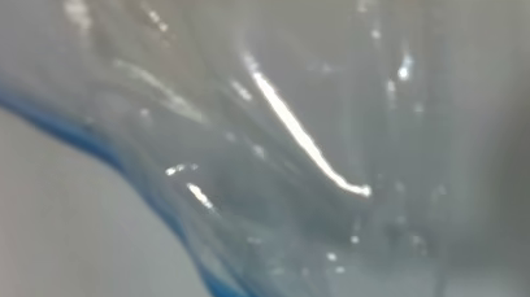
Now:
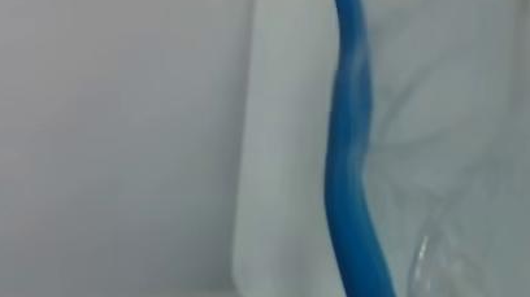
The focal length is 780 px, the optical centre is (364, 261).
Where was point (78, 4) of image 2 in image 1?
out of view
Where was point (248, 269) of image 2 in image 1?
out of view
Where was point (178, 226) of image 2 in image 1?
out of view
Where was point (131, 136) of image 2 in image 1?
out of view
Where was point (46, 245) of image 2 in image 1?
out of view
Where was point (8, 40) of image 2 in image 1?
out of view
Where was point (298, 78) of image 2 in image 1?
out of view
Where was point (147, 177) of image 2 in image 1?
out of view
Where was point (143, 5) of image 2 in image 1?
out of view
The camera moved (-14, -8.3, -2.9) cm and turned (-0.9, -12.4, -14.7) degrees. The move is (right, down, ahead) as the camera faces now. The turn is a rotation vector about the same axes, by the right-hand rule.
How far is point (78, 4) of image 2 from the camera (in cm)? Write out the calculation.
In image 1: out of view, so can't triangulate
Depth by eye ≈ 64.5 cm
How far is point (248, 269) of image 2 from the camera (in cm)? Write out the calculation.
In image 1: out of view, so can't triangulate
Depth by eye ≈ 74.7 cm
